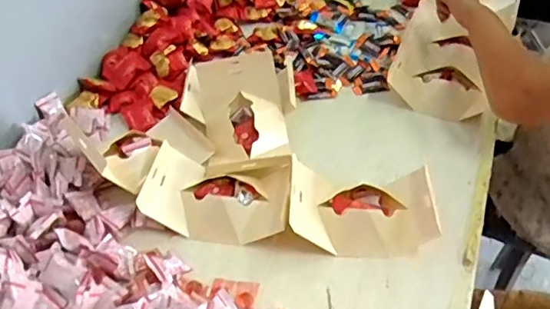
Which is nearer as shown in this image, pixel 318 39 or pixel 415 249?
pixel 415 249

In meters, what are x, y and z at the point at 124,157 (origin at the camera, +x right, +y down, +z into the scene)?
(-0.217, 0.004, 0.762)

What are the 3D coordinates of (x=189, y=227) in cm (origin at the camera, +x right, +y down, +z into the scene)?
(-11.7, 10.0, 72.5)

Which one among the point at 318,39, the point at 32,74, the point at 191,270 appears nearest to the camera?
the point at 191,270

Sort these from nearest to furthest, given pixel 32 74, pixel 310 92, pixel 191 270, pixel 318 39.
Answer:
pixel 191 270 < pixel 32 74 < pixel 310 92 < pixel 318 39

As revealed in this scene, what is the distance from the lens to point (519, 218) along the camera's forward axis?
3.259 ft

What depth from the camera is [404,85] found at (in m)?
0.905

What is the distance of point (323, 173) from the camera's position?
0.801 m

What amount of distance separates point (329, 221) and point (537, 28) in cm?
136.5

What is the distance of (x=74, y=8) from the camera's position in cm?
91.6

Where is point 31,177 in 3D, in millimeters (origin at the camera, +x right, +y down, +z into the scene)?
(-339, 33, 736)

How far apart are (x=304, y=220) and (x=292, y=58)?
396mm

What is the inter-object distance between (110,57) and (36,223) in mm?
394

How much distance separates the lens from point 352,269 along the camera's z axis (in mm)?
684

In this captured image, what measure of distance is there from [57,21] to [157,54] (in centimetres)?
17.1

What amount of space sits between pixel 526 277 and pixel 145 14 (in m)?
1.243

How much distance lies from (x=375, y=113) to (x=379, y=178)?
0.152 meters

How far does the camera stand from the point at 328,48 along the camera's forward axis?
3.351 ft

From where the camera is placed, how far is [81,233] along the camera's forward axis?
0.685 m

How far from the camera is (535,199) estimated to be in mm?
982

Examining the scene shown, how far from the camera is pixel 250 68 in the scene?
2.811 ft

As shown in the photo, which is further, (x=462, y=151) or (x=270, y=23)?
(x=270, y=23)

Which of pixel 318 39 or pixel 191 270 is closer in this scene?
pixel 191 270
